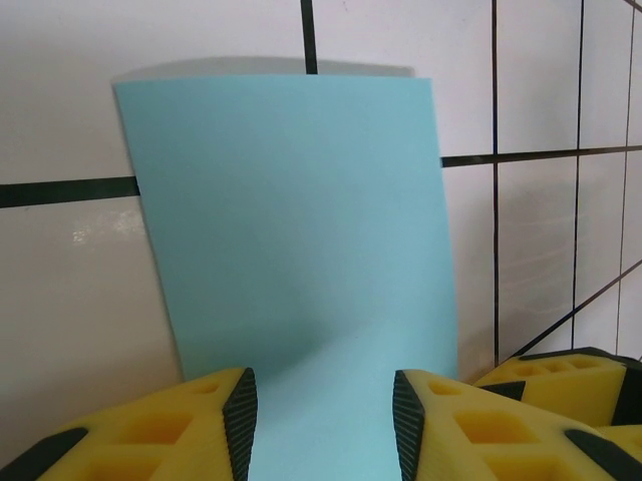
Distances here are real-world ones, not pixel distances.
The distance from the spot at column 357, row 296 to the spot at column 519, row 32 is 15 centimetres.
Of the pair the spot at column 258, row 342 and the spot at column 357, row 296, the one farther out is the spot at column 357, row 296.
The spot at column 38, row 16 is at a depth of 7 centimetres.
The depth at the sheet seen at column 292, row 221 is 11 centimetres.
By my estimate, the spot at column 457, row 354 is 17 centimetres from the camera.
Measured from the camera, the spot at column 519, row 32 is 18 centimetres away.
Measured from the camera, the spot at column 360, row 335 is 13 centimetres away.
